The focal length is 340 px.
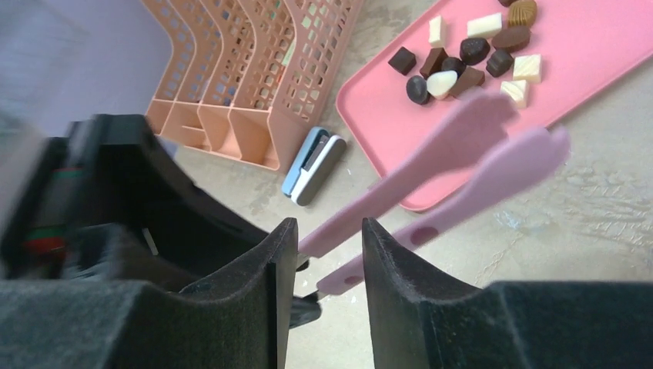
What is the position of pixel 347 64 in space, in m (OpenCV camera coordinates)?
(0.021, -0.184, 0.486)

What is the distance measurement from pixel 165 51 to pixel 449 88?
58.8cm

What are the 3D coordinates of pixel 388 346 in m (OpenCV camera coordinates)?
(0.013, 0.037, 0.079)

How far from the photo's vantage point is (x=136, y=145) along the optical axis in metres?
0.119

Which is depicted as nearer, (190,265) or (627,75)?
(190,265)

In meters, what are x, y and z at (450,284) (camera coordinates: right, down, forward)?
(0.026, 0.021, 0.075)

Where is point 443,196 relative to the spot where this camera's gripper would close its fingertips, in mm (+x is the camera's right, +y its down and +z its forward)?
(117, -9, 199)

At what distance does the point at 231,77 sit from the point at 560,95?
464mm

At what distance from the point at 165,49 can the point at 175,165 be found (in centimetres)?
65.9

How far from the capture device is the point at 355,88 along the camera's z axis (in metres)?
0.462

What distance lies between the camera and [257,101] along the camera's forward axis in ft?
1.627

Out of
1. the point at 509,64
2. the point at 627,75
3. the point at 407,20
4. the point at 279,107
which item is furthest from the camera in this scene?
the point at 407,20

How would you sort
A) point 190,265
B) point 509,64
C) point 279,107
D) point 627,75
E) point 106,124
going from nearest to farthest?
point 106,124
point 190,265
point 627,75
point 509,64
point 279,107

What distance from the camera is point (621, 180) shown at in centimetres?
27.7

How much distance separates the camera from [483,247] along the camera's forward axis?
32.0cm

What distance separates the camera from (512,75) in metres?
0.347

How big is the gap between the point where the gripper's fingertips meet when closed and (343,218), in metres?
0.022

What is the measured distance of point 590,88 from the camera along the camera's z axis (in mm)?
305

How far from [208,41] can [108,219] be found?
0.568 metres

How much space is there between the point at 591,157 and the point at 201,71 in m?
0.574

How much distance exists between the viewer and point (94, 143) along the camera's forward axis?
0.115 metres

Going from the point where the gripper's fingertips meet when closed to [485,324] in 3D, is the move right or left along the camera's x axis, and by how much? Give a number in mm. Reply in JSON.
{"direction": "right", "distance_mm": 18}

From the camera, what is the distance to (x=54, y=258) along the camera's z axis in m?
0.090

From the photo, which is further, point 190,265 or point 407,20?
point 407,20

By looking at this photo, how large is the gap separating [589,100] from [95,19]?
0.738 meters

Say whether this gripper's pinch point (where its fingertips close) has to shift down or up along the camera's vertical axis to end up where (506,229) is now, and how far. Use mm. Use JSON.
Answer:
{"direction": "down", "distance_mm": 22}

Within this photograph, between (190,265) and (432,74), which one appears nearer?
(190,265)
